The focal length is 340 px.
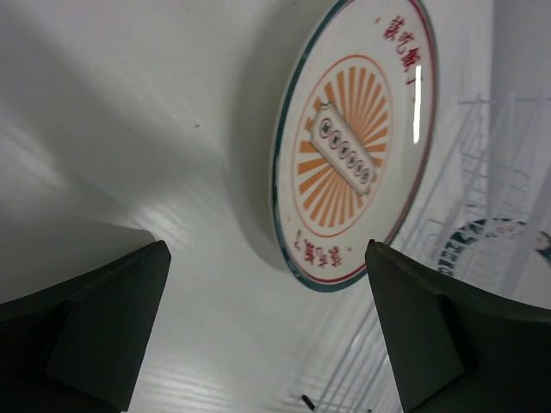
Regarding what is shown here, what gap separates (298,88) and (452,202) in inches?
16.11

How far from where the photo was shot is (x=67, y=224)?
0.119m

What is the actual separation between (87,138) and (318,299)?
21.1cm

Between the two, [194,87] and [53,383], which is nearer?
[53,383]

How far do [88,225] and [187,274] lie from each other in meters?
0.055

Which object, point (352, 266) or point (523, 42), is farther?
point (523, 42)

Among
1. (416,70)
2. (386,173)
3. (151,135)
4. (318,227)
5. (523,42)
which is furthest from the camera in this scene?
(523,42)

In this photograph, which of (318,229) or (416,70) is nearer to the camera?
(318,229)

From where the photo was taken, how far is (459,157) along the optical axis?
462 mm

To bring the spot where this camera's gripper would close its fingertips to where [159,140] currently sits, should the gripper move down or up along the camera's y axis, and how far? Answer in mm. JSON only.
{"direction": "up", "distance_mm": 45}

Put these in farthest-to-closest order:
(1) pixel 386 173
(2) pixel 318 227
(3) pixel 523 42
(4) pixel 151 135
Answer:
(3) pixel 523 42, (1) pixel 386 173, (2) pixel 318 227, (4) pixel 151 135

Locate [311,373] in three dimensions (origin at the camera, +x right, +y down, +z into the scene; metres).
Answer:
(0.029, 0.151, 0.302)

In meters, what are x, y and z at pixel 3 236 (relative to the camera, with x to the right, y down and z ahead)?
(-0.088, 0.009, 0.106)

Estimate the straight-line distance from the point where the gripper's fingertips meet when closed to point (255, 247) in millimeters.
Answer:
49

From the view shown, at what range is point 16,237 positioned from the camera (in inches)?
4.29

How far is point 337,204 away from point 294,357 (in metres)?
0.130

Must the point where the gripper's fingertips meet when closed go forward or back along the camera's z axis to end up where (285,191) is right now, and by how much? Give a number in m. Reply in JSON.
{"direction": "forward", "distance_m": 0.039}

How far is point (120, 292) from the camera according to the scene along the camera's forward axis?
106mm

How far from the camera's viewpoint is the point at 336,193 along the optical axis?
23.7 cm

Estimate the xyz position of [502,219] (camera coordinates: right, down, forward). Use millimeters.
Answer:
(329, 20, 491)

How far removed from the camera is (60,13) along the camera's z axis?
101 mm

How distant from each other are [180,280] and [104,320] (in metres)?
0.067

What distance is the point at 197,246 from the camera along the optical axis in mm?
165

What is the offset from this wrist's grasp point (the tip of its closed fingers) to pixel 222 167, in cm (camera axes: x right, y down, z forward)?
(-2.0, -3.7, 1.4)

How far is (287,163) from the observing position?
18.8cm

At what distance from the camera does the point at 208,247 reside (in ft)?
0.561

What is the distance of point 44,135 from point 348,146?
177 millimetres
